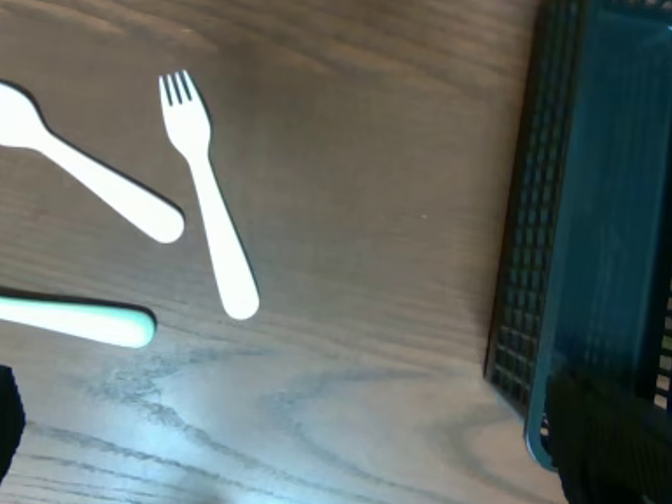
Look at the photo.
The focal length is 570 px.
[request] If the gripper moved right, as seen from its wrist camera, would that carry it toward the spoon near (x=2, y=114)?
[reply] no
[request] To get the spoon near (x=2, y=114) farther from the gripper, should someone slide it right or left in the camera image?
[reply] left
